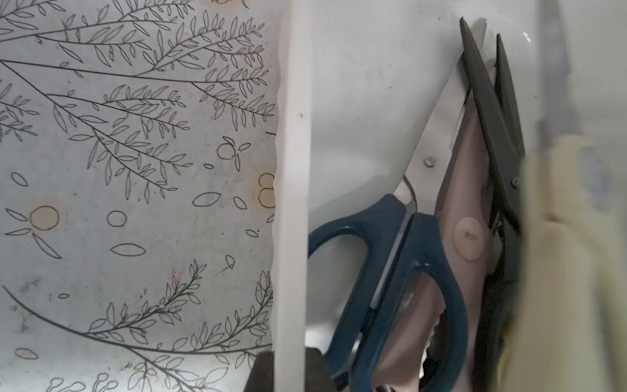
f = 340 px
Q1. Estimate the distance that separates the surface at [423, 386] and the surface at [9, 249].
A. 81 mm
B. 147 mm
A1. B. 147 mm

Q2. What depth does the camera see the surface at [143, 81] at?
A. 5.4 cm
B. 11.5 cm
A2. B. 11.5 cm

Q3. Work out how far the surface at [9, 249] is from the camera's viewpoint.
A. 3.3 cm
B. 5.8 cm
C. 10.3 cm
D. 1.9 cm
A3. C. 10.3 cm

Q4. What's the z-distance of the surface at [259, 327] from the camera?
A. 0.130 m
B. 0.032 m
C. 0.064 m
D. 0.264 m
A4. A. 0.130 m

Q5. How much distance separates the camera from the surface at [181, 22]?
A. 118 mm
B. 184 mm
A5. A. 118 mm

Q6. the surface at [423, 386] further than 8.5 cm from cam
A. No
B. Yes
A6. B. Yes

